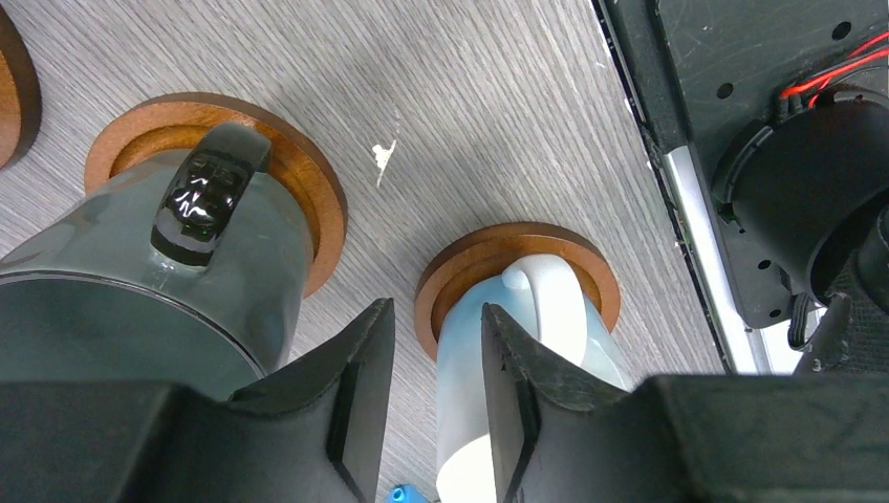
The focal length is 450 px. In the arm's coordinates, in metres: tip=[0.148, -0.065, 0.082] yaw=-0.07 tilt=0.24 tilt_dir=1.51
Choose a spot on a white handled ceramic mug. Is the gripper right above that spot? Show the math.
White handled ceramic mug: pixel (535, 290)
Spot straight below the gripper: (439, 197)
Offset right in the image ≈ 0.033 m
Offset up in the image ≈ 0.003 m
Image right, in the arm's axes = (cos(yaw), sin(yaw)) = (cos(-0.07), sin(-0.07)) = (0.998, -0.070)
Image up, in the arm's axes = (-sin(yaw), cos(yaw)) = (0.070, 0.998)
Move = offset right × image right + offset up × image up = 0.033 × (0.998, -0.070) + 0.003 × (0.070, 0.998) = (0.033, 0.001) m
Goal = tip + move = (0.148, -0.065) + (0.033, 0.001) = (0.181, -0.064) m
Distance to move = √(0.033² + 0.001²) = 0.033 m
Lined up (within 0.02 m)? 0.033 ≥ 0.02, so no
